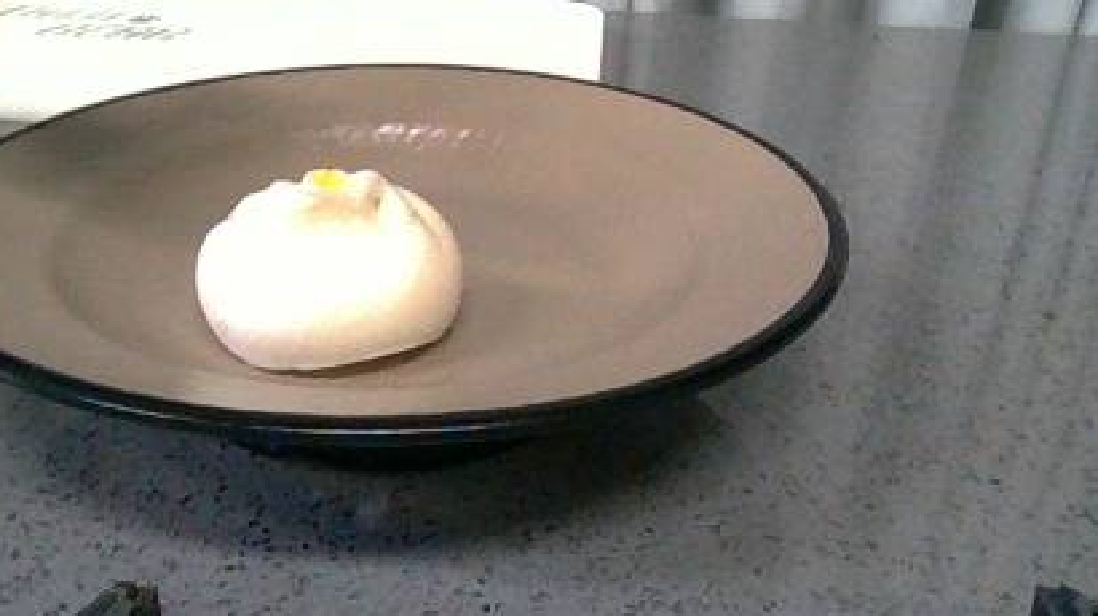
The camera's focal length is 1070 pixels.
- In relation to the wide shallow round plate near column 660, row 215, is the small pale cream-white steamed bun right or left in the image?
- left
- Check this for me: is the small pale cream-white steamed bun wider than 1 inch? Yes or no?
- yes
